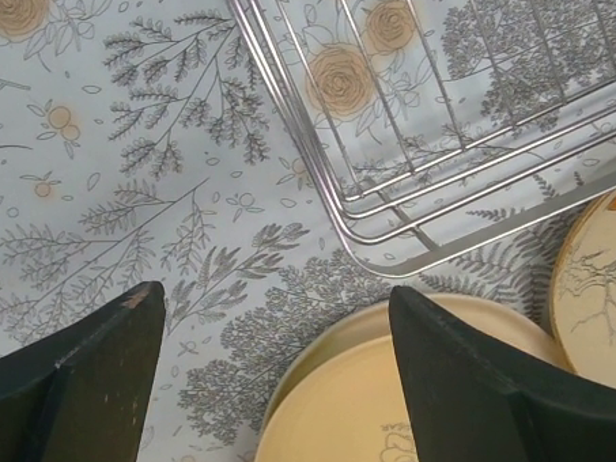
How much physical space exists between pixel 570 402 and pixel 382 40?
0.259m

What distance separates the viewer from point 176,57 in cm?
28.8

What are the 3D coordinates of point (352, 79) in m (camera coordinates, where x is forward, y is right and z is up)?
(0.300, 0.025, 0.085)

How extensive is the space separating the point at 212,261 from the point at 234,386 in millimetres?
83

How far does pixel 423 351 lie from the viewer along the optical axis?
117 millimetres

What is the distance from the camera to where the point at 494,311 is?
324mm

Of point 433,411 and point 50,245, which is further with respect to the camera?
point 50,245

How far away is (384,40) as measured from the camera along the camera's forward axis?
29.7 centimetres

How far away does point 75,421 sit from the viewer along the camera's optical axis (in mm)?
87

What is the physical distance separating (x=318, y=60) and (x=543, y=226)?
0.551ft

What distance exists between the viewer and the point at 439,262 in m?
0.325

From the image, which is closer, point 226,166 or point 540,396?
point 540,396

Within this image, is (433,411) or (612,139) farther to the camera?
(612,139)

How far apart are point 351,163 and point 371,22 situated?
0.256ft

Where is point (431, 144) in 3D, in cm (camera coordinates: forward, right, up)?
(31.2, 7.1, 5.0)

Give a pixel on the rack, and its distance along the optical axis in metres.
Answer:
(427,257), 0.327 metres

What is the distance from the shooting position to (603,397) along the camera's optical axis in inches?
2.97

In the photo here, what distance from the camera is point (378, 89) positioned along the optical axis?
30.2cm
